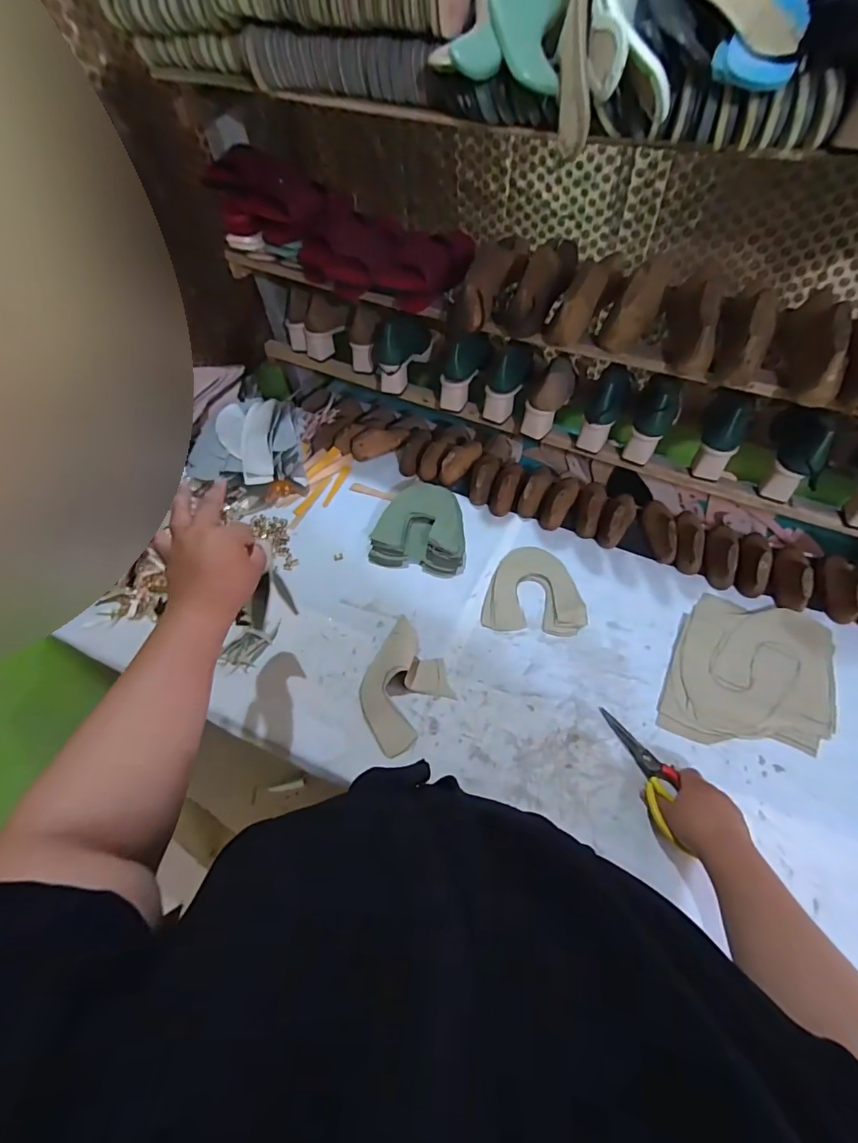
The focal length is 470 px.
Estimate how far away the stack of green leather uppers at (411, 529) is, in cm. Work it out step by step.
Endpoints: (369, 536), (464, 536)
Actual size: about 18.0 cm
Size in the image = 464 - 369 = 95 px
Distance = focal length * actual size / size in the image = 470 * 18.0 / 95 = 89.1 cm
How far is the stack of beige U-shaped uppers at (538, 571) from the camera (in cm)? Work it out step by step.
Endpoints: (480, 614), (587, 614)
Actual size: about 18.8 cm
Size in the image = 587 - 480 = 107 px
Distance = focal length * actual size / size in the image = 470 * 18.8 / 107 = 82.6 cm
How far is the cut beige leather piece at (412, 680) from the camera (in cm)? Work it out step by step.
Endpoints: (441, 659), (372, 735)
Actual size: about 15.6 cm
Size in the image = sqrt((441 - 372)^2 + (735 - 659)^2) = 103 px
Distance = focal length * actual size / size in the image = 470 * 15.6 / 103 = 71.2 cm
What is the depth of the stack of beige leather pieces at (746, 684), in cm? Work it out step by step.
Endpoints: (658, 700), (836, 699)
Actual size: about 27.3 cm
Size in the image = sqrt((836 - 658)^2 + (700 - 699)^2) = 178 px
Distance = focal length * actual size / size in the image = 470 * 27.3 / 178 = 72.1 cm
